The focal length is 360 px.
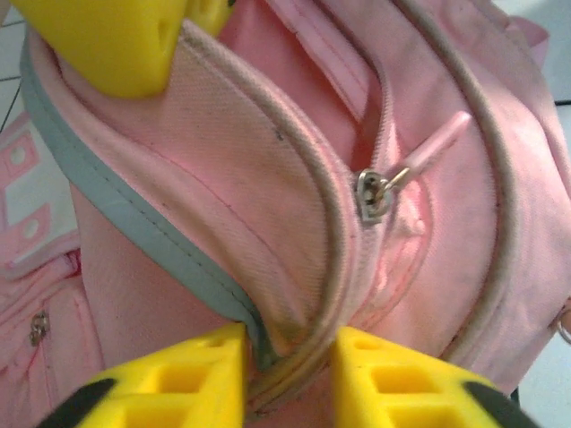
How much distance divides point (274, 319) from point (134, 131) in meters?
0.058

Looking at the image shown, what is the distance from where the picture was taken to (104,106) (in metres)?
0.087

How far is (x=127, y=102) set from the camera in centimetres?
8.6

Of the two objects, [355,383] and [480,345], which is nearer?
[355,383]

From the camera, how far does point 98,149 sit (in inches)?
3.46

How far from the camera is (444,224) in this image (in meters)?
0.105

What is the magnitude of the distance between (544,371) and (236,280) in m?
0.184

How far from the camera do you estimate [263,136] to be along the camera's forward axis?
80mm

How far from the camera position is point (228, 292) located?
0.088 metres

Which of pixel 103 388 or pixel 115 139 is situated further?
pixel 115 139

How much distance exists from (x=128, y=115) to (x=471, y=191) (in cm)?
9.7

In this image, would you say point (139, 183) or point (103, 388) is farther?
point (139, 183)

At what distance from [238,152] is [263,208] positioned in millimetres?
15

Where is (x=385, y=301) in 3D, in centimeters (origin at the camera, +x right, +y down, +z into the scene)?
(2.8, 2.5, 10.0)

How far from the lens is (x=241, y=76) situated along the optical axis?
0.254 feet

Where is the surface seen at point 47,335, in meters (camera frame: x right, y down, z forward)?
(-0.120, 0.061, 0.176)

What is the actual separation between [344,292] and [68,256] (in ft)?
0.562

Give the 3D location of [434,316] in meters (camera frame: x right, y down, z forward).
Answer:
(0.043, 0.030, 0.102)

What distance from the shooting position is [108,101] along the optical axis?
8.6 cm

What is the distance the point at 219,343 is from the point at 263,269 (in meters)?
0.020

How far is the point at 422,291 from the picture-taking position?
10.2 centimetres
